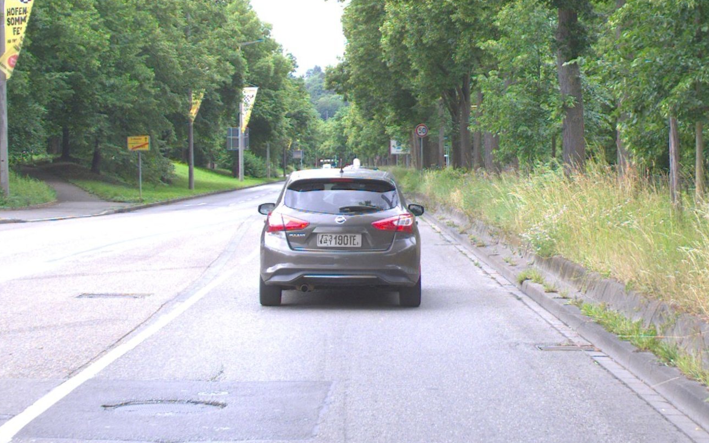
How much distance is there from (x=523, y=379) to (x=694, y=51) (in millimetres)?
12507

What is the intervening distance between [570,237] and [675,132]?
10.1ft

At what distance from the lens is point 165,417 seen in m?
11.5

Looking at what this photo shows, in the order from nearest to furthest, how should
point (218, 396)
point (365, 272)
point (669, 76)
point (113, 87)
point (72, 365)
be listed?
point (218, 396), point (72, 365), point (365, 272), point (669, 76), point (113, 87)

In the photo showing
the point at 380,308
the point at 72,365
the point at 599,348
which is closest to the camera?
the point at 72,365

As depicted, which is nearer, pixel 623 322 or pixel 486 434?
pixel 486 434

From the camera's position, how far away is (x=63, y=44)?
6556cm

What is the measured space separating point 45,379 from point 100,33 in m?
52.6

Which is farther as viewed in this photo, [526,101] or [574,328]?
[526,101]

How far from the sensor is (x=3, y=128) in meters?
63.3

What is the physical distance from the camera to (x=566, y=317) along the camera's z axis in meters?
19.4

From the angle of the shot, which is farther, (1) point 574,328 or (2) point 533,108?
(2) point 533,108

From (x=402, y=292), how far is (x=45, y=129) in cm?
5578

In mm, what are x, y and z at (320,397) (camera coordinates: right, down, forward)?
(-225, 1158, 12482)

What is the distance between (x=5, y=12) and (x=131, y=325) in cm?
4517

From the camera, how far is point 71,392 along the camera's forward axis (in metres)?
12.5

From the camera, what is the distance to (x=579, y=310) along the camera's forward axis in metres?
18.8

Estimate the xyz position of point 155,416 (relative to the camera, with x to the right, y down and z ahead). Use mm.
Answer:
(-1234, 1202, 11689)

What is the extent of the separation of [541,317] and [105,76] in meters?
59.6

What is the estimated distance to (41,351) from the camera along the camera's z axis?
15506mm

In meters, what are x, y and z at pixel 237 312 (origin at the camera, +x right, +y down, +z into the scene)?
(-1.23, 0.96, 19.82)

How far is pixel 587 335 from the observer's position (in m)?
17.4

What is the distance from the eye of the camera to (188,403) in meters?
12.3
